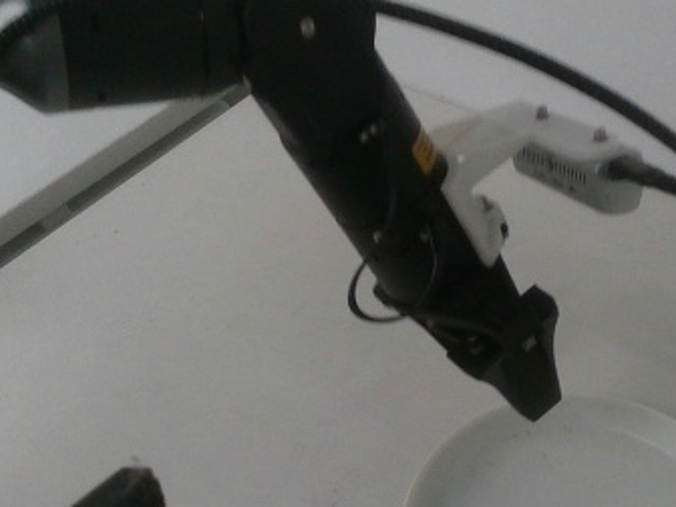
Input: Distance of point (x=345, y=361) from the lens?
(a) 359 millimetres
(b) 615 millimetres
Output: b
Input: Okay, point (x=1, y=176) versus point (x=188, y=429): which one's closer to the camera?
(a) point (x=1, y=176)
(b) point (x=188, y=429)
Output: b
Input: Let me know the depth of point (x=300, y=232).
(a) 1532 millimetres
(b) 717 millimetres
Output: b
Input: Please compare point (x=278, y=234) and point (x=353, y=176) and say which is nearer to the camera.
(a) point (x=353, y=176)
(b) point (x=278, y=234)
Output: a
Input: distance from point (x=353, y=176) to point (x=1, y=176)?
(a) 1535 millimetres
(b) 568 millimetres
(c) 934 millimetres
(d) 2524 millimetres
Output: b
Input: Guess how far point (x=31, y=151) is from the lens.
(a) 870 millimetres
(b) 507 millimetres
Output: a
